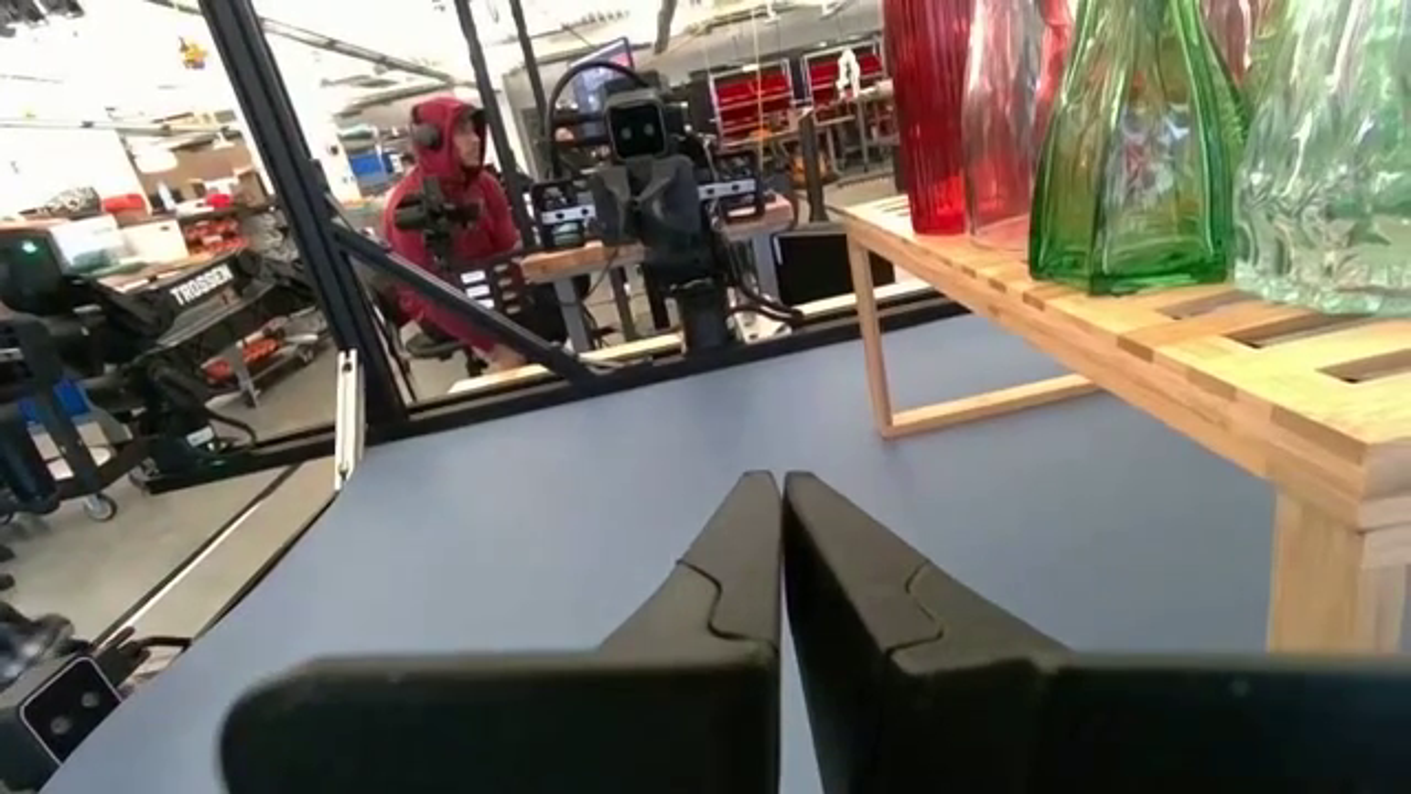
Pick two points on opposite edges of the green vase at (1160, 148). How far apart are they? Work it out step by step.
True size ≈ 5.2 cm
Endpoints: (1048, 135), (1236, 158)
Apparent size = √((1236 - 1048)² + (158 - 135)²) = 189 px
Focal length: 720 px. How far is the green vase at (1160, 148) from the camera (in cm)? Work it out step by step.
Depth = focal length × true size / apparent size = 720 × 5.2 / 189 = 19.8 cm
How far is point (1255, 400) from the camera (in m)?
0.143
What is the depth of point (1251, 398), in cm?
14.4
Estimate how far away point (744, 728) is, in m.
0.036
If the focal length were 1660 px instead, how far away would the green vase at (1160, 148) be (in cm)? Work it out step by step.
Depth = focal length × true size / apparent size = 1660 × 5.2 / 189 = 45.7 cm
